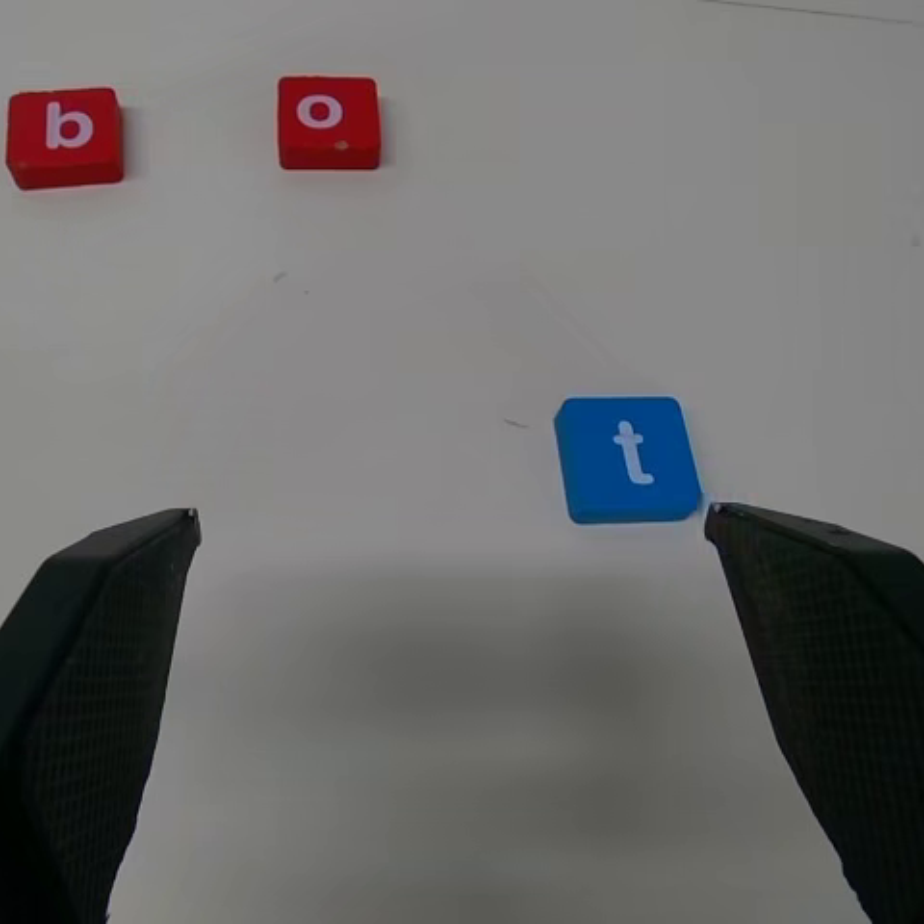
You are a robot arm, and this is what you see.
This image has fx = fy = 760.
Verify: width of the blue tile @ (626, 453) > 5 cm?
Nope.
